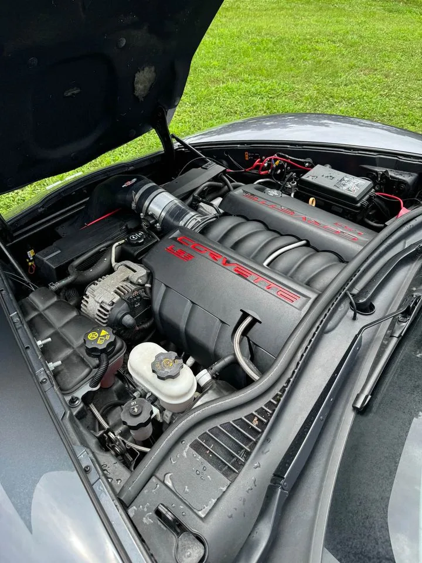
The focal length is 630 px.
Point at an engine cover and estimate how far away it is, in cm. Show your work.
Location: (221, 298)
Edges: (144, 264), (293, 326)
Apparent size = √((293 − 144)² + (326 − 264)²) = 161 px
Real size ≈ 42.6 cm
Depth = focal length × real size / apparent size = 630 × 42.6 / 161 = 166.7 cm
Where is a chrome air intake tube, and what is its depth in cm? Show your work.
Location: (143, 203)
Edges: (92, 192), (214, 217)
Apparent size = √((214 − 92)² + (217 − 192)²) = 125 px
Real size ≈ 38.9 cm
Depth = focal length × real size / apparent size = 630 × 38.9 / 125 = 196.1 cm
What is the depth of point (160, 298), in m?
1.73
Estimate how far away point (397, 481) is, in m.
1.24
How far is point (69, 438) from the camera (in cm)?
135.1
